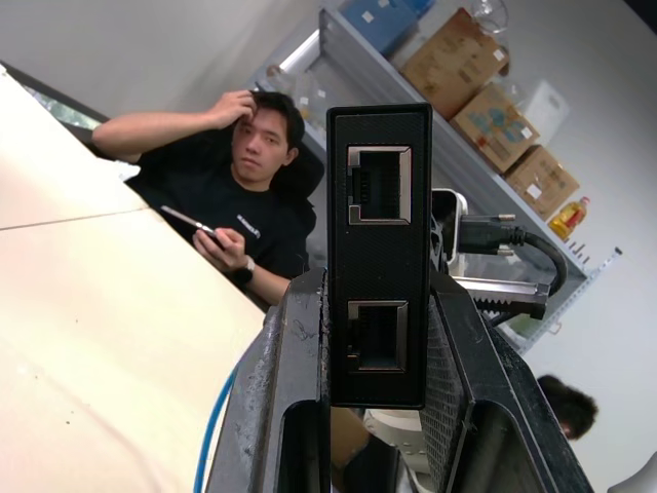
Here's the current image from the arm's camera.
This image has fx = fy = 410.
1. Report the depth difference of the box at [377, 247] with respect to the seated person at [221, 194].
-94.0 cm
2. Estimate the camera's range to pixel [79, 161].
57.1 cm
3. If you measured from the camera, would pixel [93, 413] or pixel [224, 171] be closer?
pixel [93, 413]
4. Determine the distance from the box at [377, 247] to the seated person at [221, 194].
99.0 cm
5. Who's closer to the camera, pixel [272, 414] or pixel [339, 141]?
pixel [272, 414]
